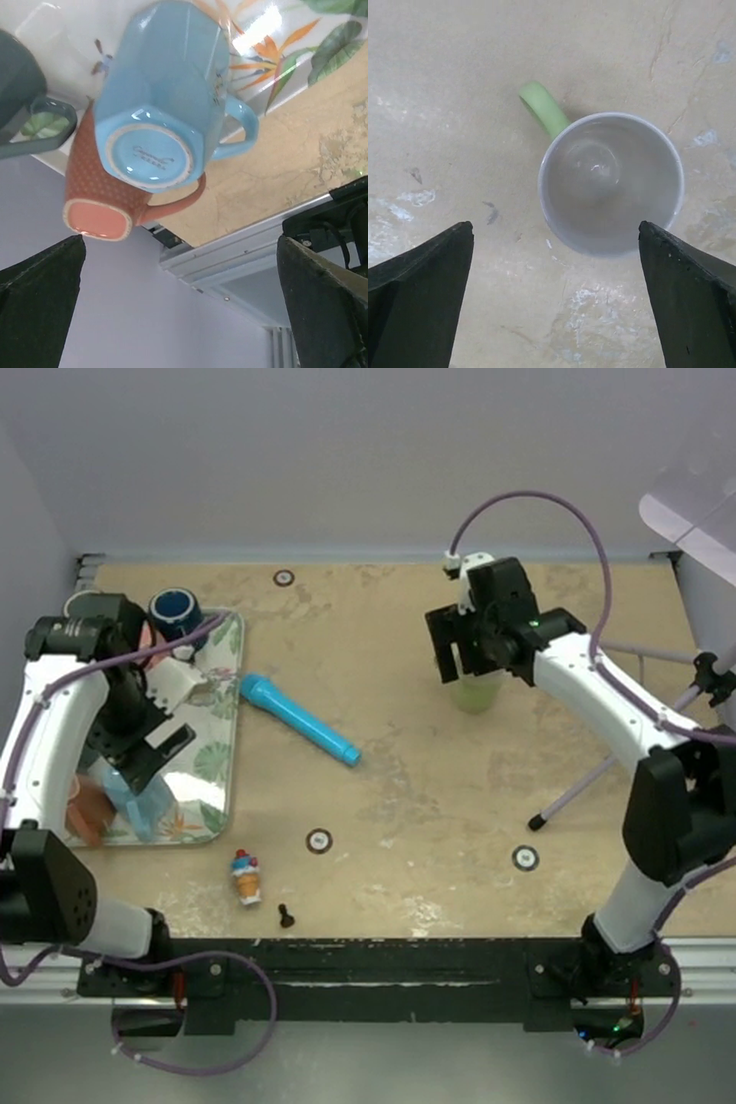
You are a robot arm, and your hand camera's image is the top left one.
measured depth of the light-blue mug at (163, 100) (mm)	160
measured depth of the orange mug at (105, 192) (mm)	230
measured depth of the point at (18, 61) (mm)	251
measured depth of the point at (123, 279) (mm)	426
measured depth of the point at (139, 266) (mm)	452
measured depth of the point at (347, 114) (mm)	271
